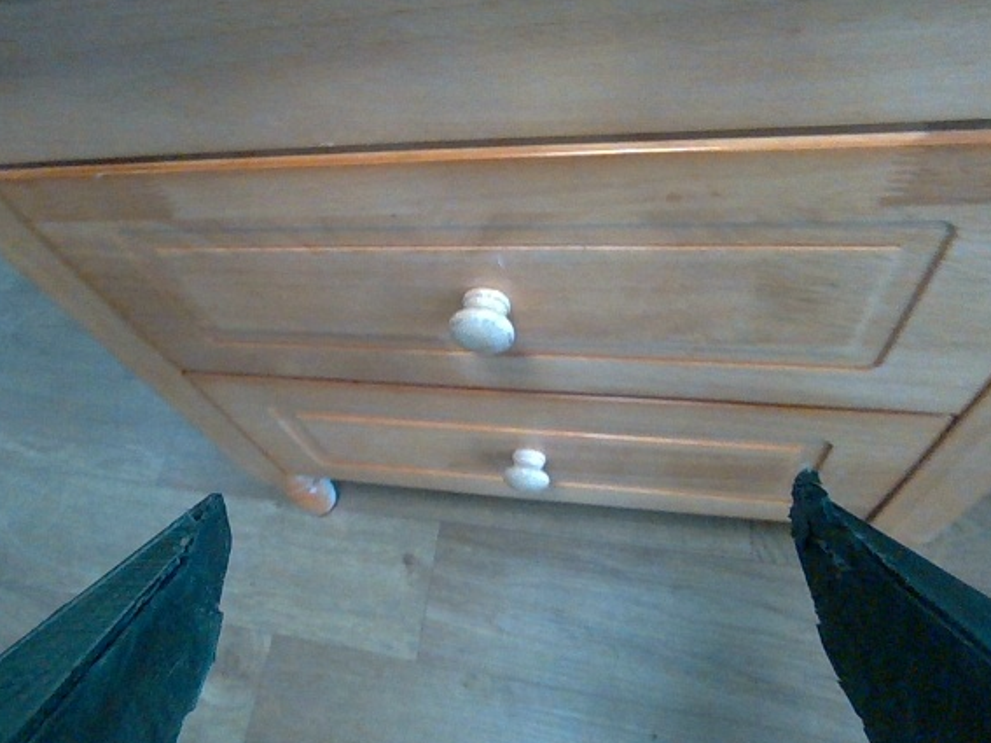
the drawer knob located at (483, 329) aperture needed (centimeters): 2.3
range to the drawer knob located at (483, 329) (centimeters): 26.5
